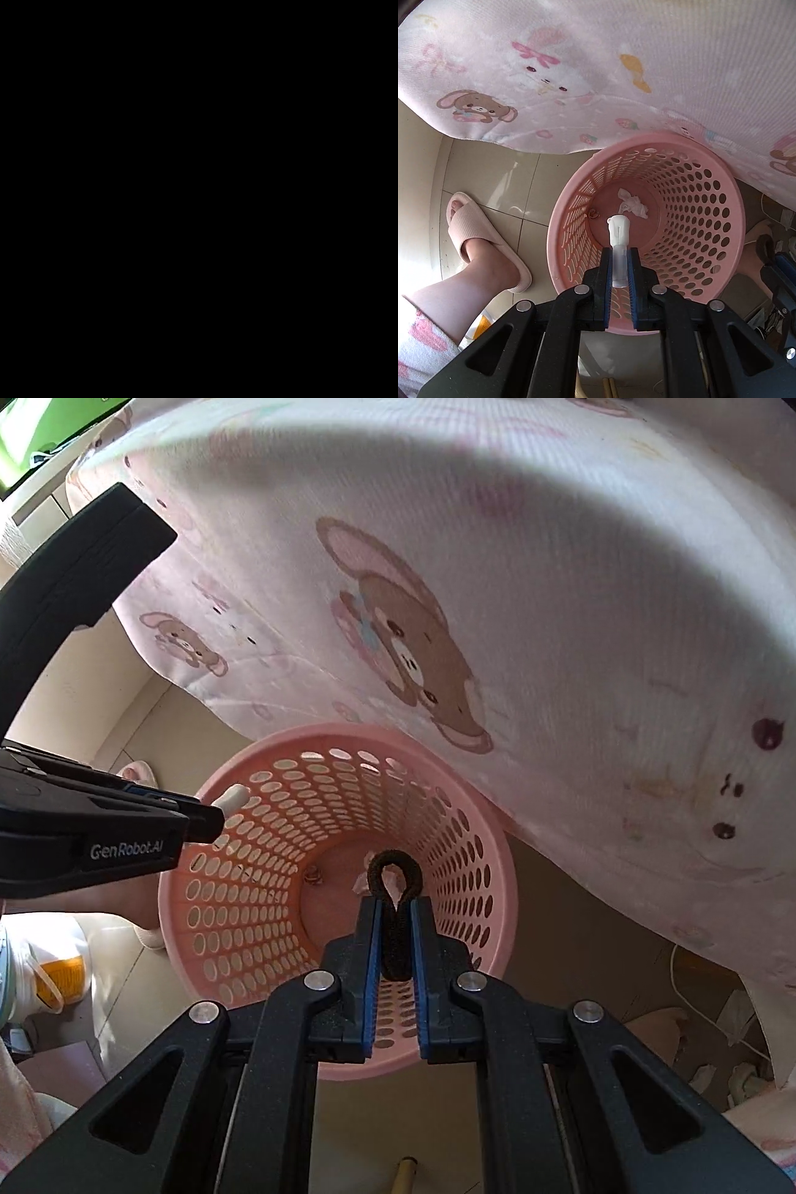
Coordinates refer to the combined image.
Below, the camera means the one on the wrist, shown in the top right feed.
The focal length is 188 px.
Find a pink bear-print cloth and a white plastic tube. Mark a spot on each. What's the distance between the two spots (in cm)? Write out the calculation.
Pink bear-print cloth: pixel (649, 76), depth ≈ 7.3 cm
White plastic tube: pixel (618, 245), depth ≈ 13.5 cm
Difference across the image ≈ 9.1 cm
Depth difference = 13.5 - 7.3 = 6.2 cm
Distance = sqrt(difference across the image^2 + depth difference^2) = sqrt(9.1^2 + 6.2^2) = 11.0 cm
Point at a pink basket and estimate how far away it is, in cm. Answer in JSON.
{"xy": [736, 227], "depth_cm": 21.6}
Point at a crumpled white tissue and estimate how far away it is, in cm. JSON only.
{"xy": [632, 205], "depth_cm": 39.5}
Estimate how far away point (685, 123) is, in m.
0.118
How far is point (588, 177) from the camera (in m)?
0.180
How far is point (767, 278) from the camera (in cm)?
9.7
